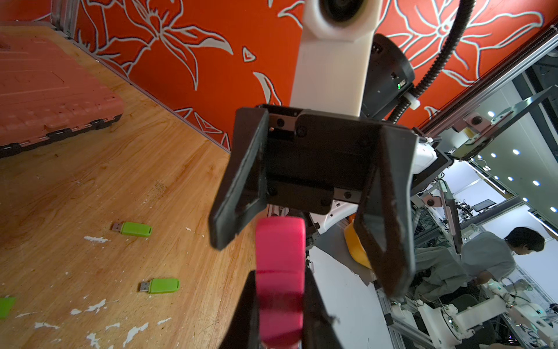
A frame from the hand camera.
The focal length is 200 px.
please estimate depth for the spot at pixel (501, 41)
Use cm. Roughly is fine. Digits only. 52
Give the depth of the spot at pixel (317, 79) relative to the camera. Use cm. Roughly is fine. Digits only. 13
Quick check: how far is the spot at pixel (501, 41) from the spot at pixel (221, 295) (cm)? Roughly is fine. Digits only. 90
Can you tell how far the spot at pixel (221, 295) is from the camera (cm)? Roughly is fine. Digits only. 37
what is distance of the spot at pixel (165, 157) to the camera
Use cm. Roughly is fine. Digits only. 48
